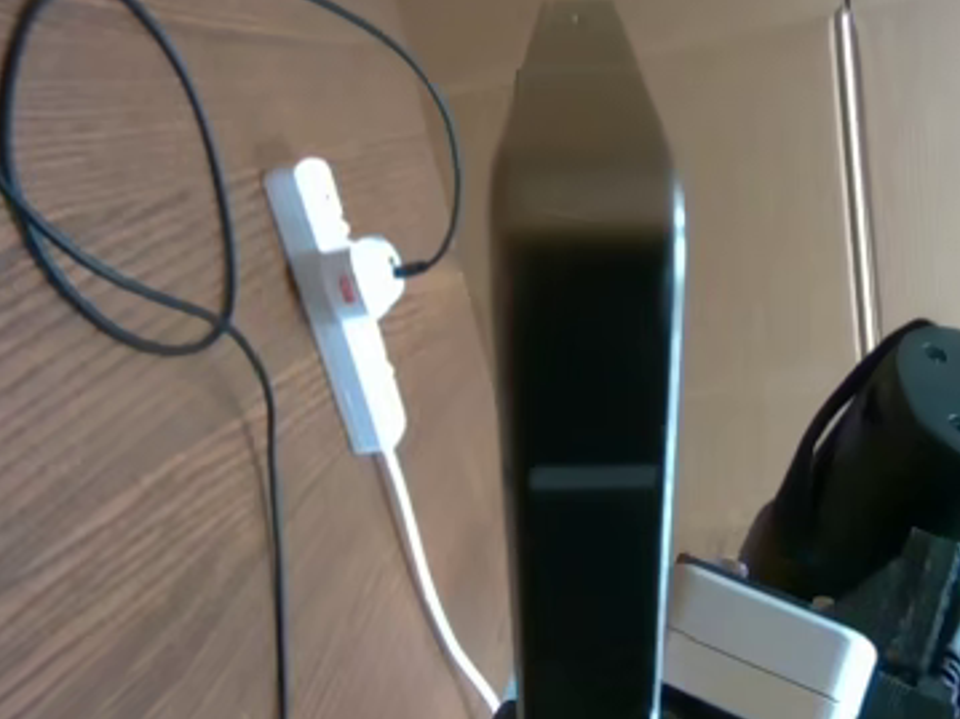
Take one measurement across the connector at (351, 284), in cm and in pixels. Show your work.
True span ≈ 20.5 cm
Edge pixels: (309, 157), (401, 434)
Span in pixels = √((401 − 309)² + (434 − 157)²) = 292 px
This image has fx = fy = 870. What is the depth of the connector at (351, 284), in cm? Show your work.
Depth = focal length × true span / span in pixels = 870 × 20.5 / 292 = 61.1 cm
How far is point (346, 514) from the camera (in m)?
0.607
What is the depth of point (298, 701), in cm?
50.9
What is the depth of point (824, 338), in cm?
98.9
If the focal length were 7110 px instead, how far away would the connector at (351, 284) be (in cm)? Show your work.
Depth = focal length × true span / span in pixels = 7110 × 20.5 / 292 = 499.2 cm
